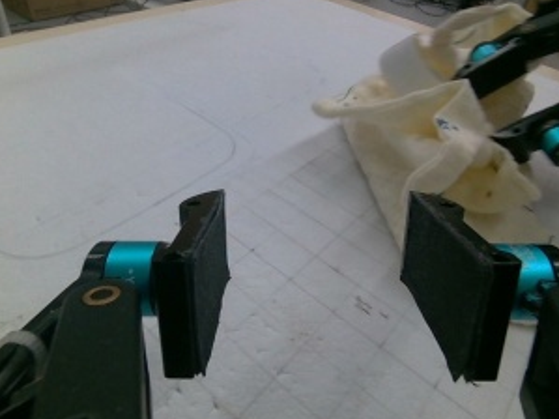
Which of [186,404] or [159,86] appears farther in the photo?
[159,86]

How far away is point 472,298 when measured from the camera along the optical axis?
7.2 centimetres

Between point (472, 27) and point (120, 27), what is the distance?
30.6 cm

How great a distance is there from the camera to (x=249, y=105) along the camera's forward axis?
0.298m

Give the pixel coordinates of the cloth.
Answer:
(442, 139)

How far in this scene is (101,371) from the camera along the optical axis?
5.2 centimetres

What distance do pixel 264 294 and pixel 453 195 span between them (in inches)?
4.10

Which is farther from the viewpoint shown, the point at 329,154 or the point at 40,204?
the point at 329,154

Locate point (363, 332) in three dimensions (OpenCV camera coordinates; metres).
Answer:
(0.035, 0.051, 0.169)

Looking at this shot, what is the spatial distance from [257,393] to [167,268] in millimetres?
93

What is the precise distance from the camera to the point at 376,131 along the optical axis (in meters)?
0.252

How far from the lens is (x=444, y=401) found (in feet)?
0.498

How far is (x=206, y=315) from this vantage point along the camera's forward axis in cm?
8.2

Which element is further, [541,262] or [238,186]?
[238,186]

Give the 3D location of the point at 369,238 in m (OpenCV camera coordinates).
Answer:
(0.046, 0.015, 0.210)

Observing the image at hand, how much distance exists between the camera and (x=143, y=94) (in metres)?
0.293

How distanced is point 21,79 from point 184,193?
17.5 cm

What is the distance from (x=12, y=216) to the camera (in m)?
0.193
